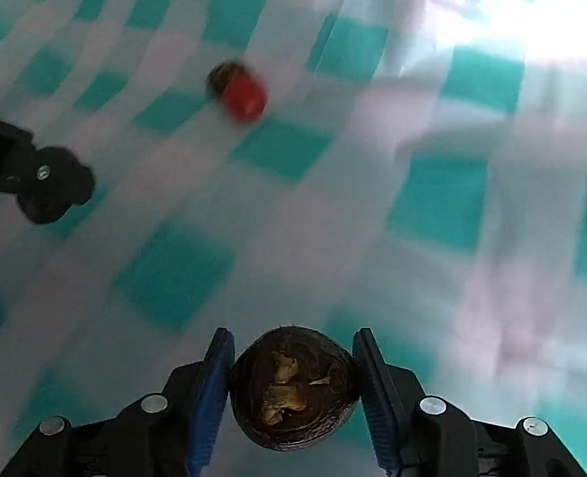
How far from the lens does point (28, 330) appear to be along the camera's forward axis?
16.4cm

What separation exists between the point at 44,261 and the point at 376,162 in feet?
0.748

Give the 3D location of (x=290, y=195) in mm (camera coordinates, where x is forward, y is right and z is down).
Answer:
(208, -2, -25)

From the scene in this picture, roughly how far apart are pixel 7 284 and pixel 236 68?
234 mm

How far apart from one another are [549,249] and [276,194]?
15.3cm

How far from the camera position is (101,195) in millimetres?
220

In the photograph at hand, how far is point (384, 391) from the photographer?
0.274 ft

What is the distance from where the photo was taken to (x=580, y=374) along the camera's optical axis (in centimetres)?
10.5

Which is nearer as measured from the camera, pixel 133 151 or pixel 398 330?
pixel 398 330

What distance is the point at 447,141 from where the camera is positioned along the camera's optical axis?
203 millimetres

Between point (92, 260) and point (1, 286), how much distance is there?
8.2 centimetres

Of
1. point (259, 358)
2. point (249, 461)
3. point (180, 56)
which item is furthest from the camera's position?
point (180, 56)

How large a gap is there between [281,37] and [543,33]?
0.687 ft

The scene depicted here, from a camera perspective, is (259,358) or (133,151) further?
(133,151)

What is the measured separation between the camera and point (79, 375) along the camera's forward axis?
0.493 feet

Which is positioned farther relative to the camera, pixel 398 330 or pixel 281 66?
pixel 281 66

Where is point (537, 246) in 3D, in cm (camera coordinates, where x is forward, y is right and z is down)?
(13.4, 11.3, 0.2)

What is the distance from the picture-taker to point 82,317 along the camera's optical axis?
16.9 centimetres

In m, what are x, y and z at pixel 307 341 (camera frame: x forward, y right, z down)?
(0.106, 0.004, 0.032)

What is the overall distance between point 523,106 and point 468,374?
17.3 cm

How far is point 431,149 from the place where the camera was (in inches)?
8.12

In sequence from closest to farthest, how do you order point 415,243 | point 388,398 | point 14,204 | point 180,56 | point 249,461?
point 388,398
point 249,461
point 415,243
point 14,204
point 180,56

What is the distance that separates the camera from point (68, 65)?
324 mm
